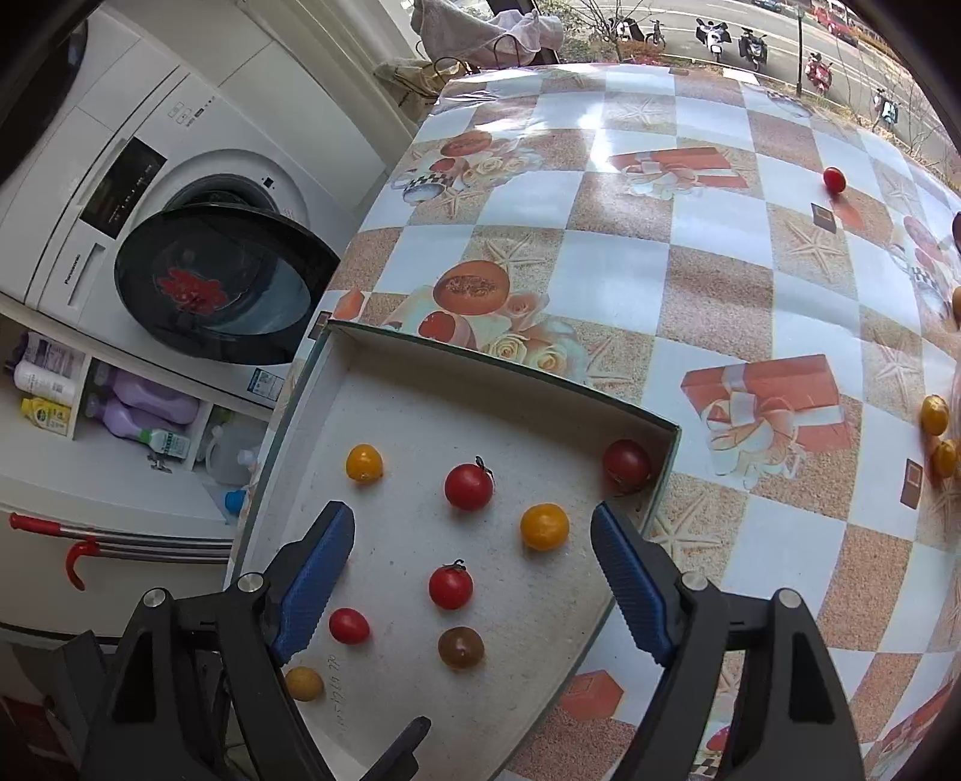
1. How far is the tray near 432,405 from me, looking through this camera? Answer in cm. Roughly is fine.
About 21 cm.
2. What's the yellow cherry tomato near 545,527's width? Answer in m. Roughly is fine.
About 0.02 m.
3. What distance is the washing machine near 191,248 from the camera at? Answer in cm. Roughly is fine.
About 39 cm.
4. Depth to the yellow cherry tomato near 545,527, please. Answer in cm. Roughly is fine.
About 15 cm.
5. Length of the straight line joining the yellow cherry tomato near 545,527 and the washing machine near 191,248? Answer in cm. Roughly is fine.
About 58 cm.
